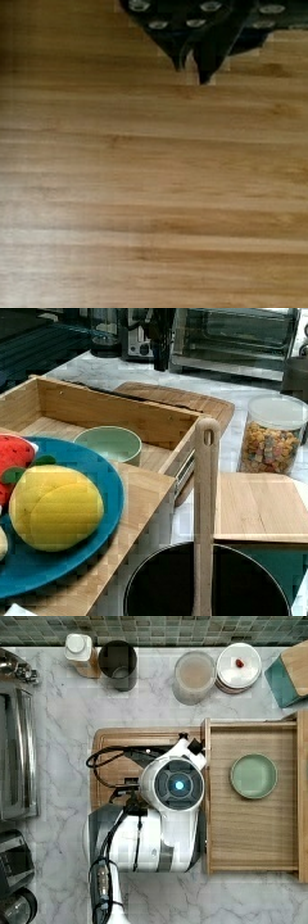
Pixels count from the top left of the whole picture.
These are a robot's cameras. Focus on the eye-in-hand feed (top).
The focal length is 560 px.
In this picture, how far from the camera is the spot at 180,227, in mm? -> 303 mm
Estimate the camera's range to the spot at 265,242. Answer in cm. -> 31.4 cm
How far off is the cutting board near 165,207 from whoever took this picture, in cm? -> 30.2 cm
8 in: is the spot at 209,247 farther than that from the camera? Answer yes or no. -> yes
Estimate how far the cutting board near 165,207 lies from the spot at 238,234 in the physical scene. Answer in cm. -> 4.3 cm
